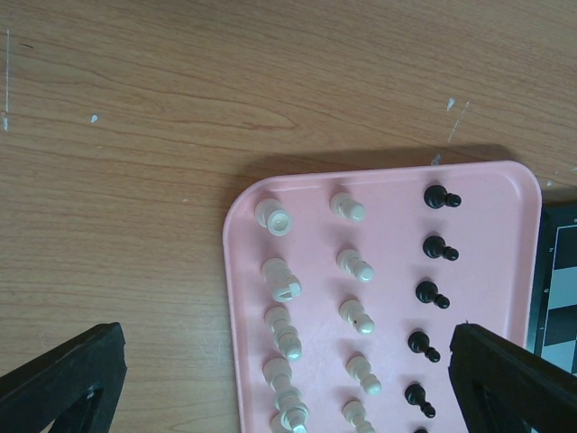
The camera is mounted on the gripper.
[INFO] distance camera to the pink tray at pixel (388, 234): 23.3 cm.
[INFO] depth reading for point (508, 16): 22.4 cm.
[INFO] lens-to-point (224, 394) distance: 23.2 cm.
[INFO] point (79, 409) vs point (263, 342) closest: Point (79, 409).
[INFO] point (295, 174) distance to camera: 21.3 cm.
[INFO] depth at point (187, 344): 21.9 cm.
